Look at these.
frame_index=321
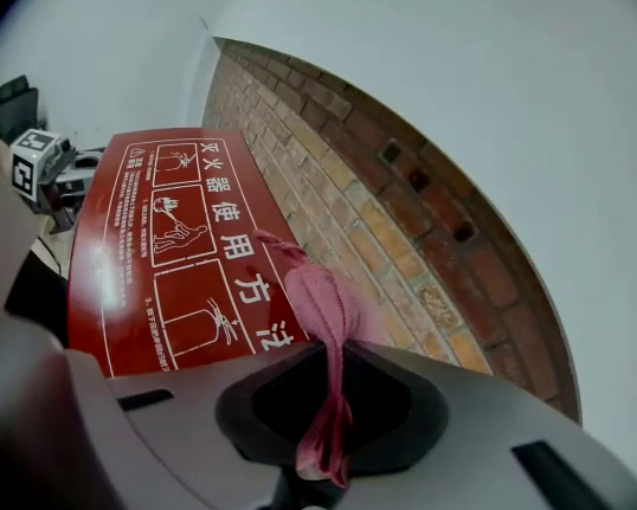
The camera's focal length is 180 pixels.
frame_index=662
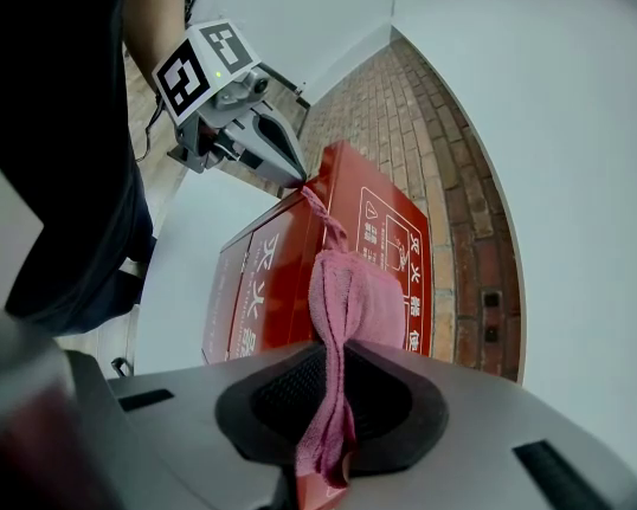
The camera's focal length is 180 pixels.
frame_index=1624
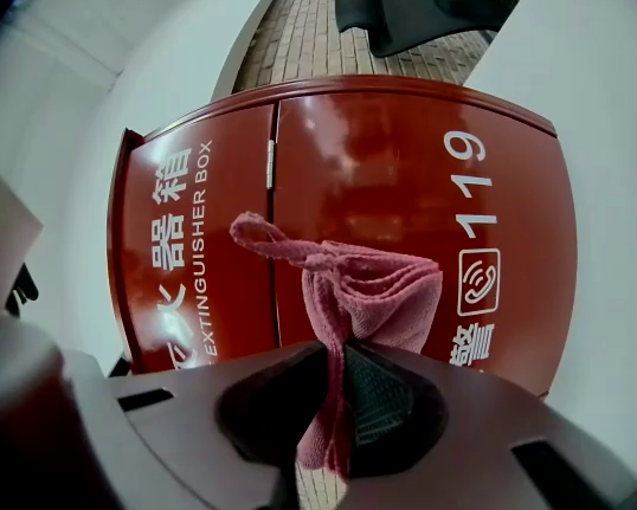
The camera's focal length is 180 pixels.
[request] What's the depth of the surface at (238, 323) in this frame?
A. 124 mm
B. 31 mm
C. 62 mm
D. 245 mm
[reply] A. 124 mm
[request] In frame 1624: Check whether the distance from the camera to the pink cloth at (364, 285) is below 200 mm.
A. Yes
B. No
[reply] A. Yes
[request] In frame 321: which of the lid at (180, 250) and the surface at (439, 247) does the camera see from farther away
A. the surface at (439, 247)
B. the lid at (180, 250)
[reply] A. the surface at (439, 247)
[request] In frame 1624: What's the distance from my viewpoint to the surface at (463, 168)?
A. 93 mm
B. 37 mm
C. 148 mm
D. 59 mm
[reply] A. 93 mm
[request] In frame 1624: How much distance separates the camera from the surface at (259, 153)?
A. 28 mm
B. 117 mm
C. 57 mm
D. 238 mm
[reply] B. 117 mm
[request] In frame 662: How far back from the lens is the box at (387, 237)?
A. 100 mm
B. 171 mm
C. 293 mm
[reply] B. 171 mm
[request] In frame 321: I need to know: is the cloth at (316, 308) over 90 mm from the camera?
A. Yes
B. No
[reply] A. Yes
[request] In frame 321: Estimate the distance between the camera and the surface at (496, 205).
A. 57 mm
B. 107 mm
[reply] B. 107 mm
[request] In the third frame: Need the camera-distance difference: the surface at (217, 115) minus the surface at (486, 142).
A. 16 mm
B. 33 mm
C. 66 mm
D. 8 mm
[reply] B. 33 mm
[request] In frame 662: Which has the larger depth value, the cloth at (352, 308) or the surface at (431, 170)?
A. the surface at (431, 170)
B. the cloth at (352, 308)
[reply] A. the surface at (431, 170)
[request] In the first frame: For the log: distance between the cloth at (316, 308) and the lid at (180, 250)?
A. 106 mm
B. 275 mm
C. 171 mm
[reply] A. 106 mm
